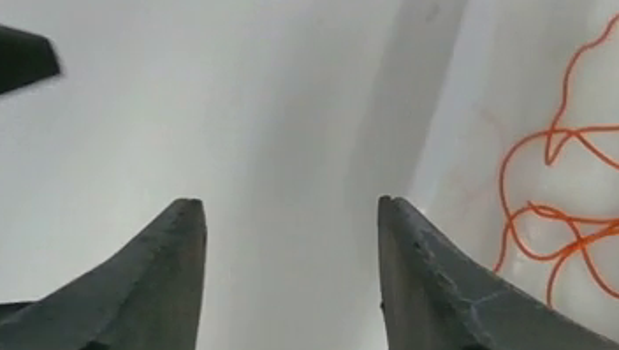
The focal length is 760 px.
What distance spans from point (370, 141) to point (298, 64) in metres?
0.057

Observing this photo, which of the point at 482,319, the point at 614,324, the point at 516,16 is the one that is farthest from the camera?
the point at 516,16

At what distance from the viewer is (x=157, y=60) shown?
0.427 m

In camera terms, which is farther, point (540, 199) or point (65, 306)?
point (540, 199)

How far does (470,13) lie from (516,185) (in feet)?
0.298

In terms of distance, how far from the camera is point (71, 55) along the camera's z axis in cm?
45.8

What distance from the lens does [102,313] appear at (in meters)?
0.089

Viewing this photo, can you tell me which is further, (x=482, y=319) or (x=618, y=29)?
(x=618, y=29)

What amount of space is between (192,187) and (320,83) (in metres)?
0.091

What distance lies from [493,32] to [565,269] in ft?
0.355

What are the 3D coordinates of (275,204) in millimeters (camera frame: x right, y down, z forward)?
(-17, 14, 383)

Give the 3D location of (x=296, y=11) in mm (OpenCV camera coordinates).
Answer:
(-7, -85, 388)

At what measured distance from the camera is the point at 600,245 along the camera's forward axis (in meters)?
0.310

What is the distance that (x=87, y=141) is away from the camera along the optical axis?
17.51 inches

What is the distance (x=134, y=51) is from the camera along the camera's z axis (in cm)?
43.5

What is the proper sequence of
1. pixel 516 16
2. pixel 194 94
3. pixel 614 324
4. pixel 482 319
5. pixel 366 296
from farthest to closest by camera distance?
pixel 194 94 > pixel 366 296 > pixel 516 16 > pixel 614 324 > pixel 482 319

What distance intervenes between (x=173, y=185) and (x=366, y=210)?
0.114 meters

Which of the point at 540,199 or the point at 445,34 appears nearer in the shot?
the point at 540,199

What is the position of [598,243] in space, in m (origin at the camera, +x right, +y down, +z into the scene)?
(0.116, 0.027, 0.310)

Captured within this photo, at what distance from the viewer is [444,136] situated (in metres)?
0.317

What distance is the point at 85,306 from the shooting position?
0.299ft

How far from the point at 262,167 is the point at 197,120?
0.164ft

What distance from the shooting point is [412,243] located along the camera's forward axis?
0.377ft
